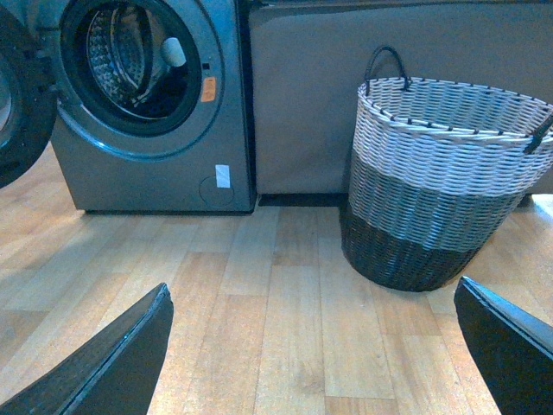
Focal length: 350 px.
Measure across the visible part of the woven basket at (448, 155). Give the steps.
True size ≈ 54.0 cm
Edge pixels: (398, 288), (470, 84)
Size in pixels = √((470 - 398)² + (288 - 84)²) = 216 px
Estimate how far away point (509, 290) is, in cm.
81.1
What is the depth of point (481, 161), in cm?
63.6
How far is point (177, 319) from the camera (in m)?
0.776
